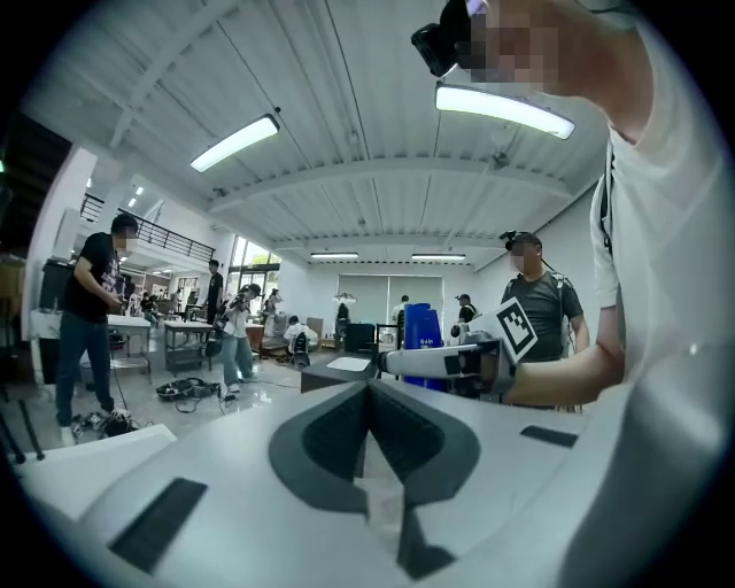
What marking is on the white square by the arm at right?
It has a blocky black-and-white marker pattern, like a fiducial tag.

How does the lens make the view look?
It looks strongly curved, like a fisheye view, with dark corners.

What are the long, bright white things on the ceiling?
They are ceiling lights.

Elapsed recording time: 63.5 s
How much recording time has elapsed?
The elapsed recording time is 63.5 s.

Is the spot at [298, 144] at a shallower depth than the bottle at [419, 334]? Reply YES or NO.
NO.

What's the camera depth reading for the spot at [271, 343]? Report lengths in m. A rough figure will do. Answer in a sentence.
The spot at [271, 343] lies at roughly 4.2 m from the camera.

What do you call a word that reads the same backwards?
A palindrome

